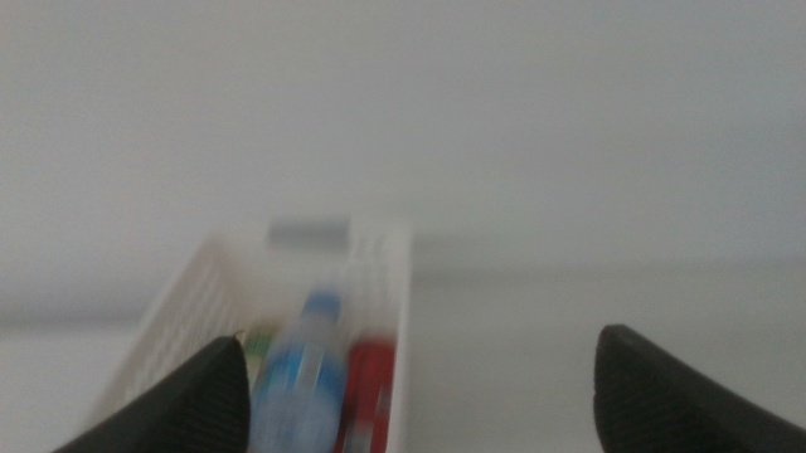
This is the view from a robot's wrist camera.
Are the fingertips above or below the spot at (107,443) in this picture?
Above.
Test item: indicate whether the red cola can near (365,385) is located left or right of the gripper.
Left.
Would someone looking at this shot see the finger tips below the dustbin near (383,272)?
Yes.
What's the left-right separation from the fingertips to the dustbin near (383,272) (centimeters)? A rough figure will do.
Left: 2 centimeters.
